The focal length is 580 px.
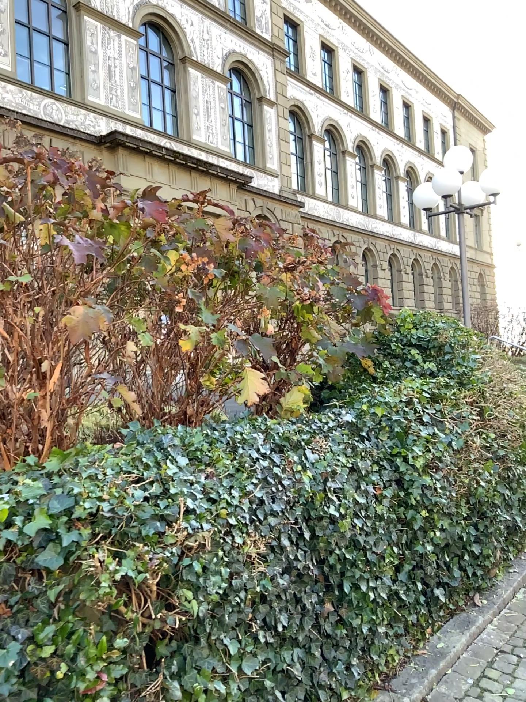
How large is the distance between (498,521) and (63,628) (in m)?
3.27

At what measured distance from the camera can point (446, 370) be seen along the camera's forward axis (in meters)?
4.28

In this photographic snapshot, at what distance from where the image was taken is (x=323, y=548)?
2568mm

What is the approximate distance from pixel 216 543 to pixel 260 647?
452 mm

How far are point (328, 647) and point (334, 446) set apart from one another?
0.91 m

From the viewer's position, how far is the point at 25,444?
269 cm

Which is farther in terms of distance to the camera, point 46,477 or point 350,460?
point 350,460

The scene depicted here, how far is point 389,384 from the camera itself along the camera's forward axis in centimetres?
387

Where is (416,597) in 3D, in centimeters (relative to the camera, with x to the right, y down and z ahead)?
(83, 137, 314)

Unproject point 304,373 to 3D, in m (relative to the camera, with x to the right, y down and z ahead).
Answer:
(0.25, 0.18, 3.46)

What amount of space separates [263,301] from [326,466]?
0.98 m

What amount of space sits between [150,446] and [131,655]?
774mm

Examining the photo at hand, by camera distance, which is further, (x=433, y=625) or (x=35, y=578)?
(x=433, y=625)

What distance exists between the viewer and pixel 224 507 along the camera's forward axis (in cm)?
214

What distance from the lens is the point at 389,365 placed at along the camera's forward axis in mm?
4348

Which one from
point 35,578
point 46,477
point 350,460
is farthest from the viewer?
point 350,460

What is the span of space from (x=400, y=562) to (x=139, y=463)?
1657 millimetres

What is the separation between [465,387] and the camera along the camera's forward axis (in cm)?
416

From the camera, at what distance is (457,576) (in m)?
3.62

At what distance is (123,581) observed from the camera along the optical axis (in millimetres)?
1702

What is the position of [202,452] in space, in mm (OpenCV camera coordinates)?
(-243, 448, 2393)

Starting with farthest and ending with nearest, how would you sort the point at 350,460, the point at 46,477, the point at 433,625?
the point at 433,625 > the point at 350,460 > the point at 46,477
